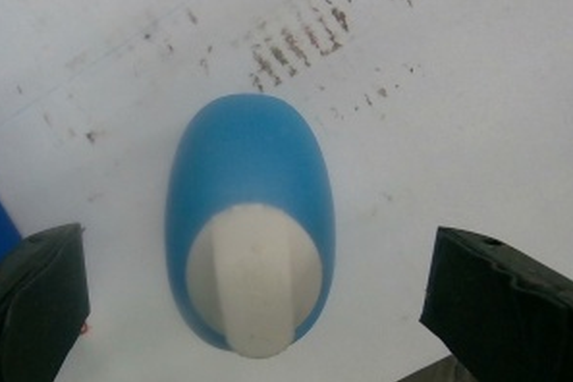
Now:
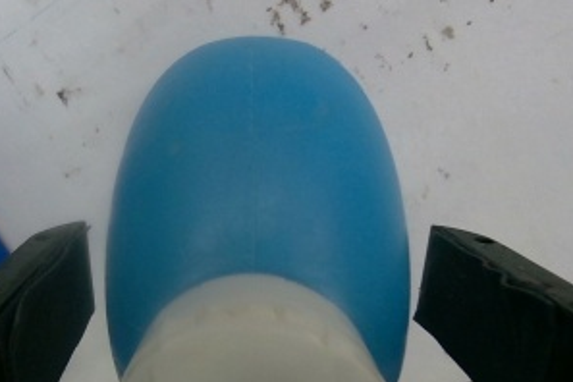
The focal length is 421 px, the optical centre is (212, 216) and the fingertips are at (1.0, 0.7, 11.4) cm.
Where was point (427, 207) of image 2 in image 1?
[376, 222]
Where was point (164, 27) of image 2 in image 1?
[172, 87]
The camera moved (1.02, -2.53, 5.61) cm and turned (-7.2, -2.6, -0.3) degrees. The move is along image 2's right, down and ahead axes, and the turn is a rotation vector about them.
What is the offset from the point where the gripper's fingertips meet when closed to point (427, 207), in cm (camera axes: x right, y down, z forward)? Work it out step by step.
Match in image 1: (376, 222)
Lens distortion: small
Corrected for the turn = (376, 222) rotated by (7.2, 2.6, 0.3) degrees = (400, 169)
Disparity in y = 169 - 207 = -38 px
Pixels from centre = 169 - 216 = -47 px
Depth = (focal length * move down - pixels from centre * move ahead) / disparity = (421 * (-2.53) - (-47) * 5.61) / (-38) = (-1065.13 - (-263.67)) / (-38) = -801.46 / (-38) = 21.1 cm
Right of the camera = (x - centre x) * depth / focal length = (427 - 212) * 21.1 / 421 = 10.8 cm
Down from the camera = (y - centre y) * depth / focal length = (207 - 216) * 21.1 / 421 = -0.5 cm
From the fingertips = (right, down, depth) - fingertips = (10.8, -0.5, 21.1) - (1.0, 0.7, 11.4) = (9.8, -1.2, 9.7) cm
Between the fingers? no
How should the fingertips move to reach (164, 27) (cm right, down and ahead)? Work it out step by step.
Match in image 1: (172, 87)
Lens distortion: small
Corrected for the turn = (172, 87) rotated by (7.2, 2.6, 0.3) degrees = (191, 27)
Disparity in x = 191 - 164 = 27 px
Pixels from centre = 191 - 212 = -21 px
Depth = (focal length * move right - pixels from centre * move ahead) / disparity = (421 * 1.02 - (-21) * 5.61) / 27 = (429.42 - (-117.81)) / 27 = 547.23 / 27 = 20.3 cm
Right of the camera = (x - centre x) * depth / focal length = (164 - 212) * 20.3 / 421 = -2.3 cm
Down from the camera = (y - centre y) * depth / focal length = (27 - 216) * 20.3 / 421 = -9.1 cm
From the fingertips = (right, down, depth) - fingertips = (-2.3, -9.1, 20.3) - (1.0, 0.7, 11.4) = (-3.3, -9.8, 8.9) cm
Between the fingers? no
